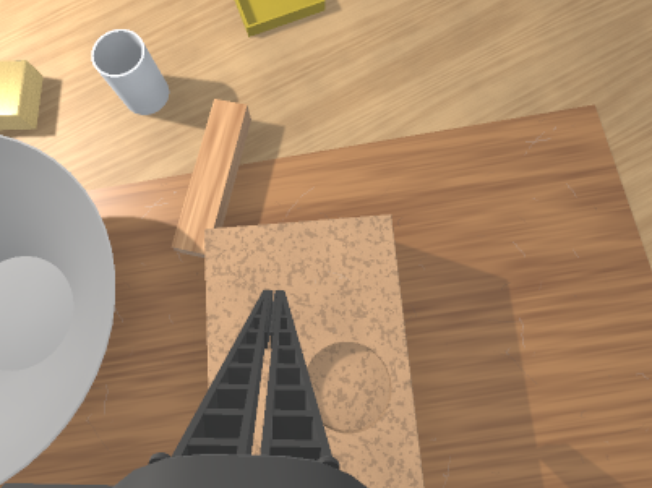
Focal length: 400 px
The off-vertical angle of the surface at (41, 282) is 90 degrees.
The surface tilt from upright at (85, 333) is 45 degrees.
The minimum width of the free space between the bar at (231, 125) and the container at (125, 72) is 4.5 cm.
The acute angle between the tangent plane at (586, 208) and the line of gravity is 90 degrees.
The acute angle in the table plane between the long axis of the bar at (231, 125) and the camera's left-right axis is 78 degrees.
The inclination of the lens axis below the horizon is 77 degrees.
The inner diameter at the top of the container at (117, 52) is 3.4 cm.
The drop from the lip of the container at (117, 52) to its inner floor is 4.4 cm.
